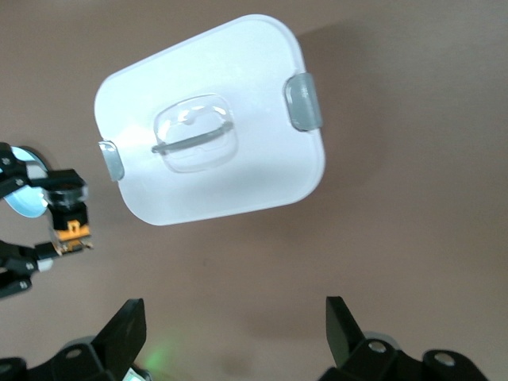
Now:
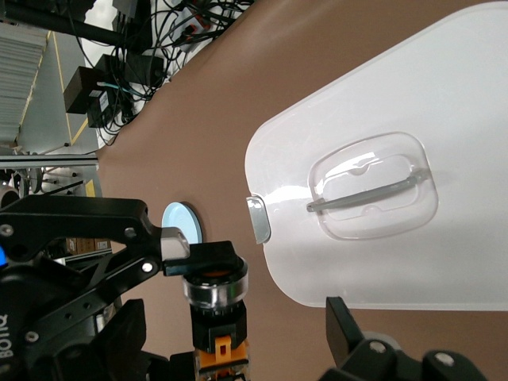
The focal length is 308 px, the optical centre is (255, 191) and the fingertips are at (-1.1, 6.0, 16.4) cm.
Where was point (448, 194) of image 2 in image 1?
[244, 139]
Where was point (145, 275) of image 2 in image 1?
[18, 187]
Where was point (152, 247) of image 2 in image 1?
[21, 171]
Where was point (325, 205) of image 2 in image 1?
[166, 148]
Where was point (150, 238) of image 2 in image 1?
[19, 165]
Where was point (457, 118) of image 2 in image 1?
[247, 89]
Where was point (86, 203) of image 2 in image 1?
out of view
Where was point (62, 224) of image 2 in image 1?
out of view
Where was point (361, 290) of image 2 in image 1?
[194, 207]
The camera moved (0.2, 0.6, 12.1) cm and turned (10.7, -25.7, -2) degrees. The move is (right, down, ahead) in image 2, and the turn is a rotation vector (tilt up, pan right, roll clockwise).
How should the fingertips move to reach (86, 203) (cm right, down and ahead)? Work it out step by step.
Same point in image 1: out of view, so can't triangulate
Depth ≈ 16.3 cm
Right of the camera = (x - centre x) · depth / focal length = (86 - 255) · 16.3 / 308 = -8.9 cm
Down from the camera = (y - centre y) · depth / focal length = (203 - 191) · 16.3 / 308 = 0.6 cm
Offset = (right, down, depth) - fingertips = (-8.9, 0.6, 16.3) - (-1.1, 6.0, 16.4) = (-7.8, -5.4, -0.1) cm
Would closing now pinch that exact spot? no
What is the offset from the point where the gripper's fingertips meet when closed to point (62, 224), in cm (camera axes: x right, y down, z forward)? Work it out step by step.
Same point in image 1: out of view, so can't triangulate
Depth ≈ 14.9 cm
Right of the camera ≈ -9.5 cm
Down from the camera ≈ 1.6 cm
Offset = (right, down, depth) - fingertips = (-9.5, 1.6, 14.9) - (-1.1, 6.0, 16.4) = (-8.4, -4.4, -1.5) cm
Would closing now pinch that exact spot? no
